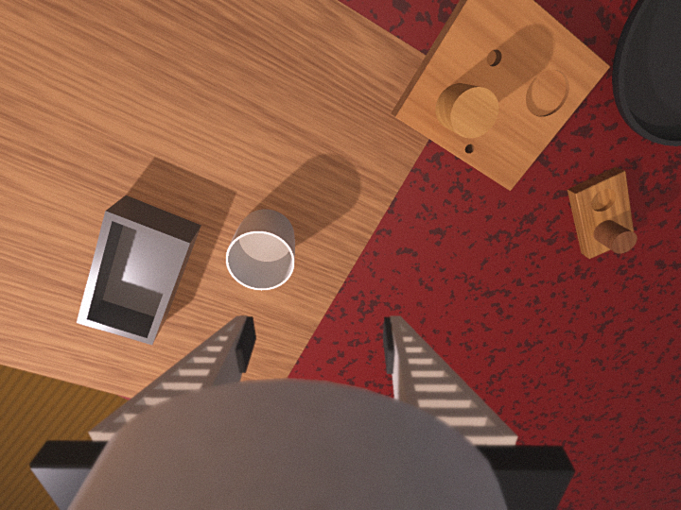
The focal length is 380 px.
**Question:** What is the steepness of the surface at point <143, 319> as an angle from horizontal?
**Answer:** about 90 degrees

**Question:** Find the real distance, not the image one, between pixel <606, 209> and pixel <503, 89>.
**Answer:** about 13 cm

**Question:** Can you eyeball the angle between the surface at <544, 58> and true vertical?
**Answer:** about 90 degrees

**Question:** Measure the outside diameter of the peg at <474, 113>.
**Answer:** about 3 cm

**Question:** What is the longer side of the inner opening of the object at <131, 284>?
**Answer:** about 8 cm

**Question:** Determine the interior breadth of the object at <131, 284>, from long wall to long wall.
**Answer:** about 4 cm

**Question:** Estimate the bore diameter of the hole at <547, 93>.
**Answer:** about 3 cm

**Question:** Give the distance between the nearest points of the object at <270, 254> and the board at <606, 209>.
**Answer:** about 21 cm

